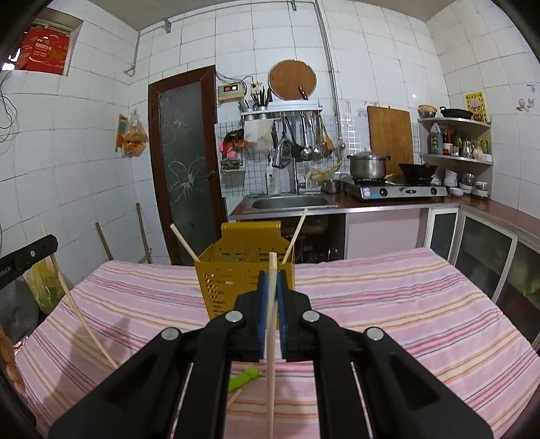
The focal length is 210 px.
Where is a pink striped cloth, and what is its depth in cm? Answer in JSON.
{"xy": [413, 294], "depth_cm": 32.5}
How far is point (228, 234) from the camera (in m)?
0.362
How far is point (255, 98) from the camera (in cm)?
135.2
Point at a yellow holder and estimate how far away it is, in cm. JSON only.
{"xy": [229, 267], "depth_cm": 29.5}
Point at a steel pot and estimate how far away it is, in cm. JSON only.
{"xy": [368, 165], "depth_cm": 112.2}
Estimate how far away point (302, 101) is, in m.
1.358
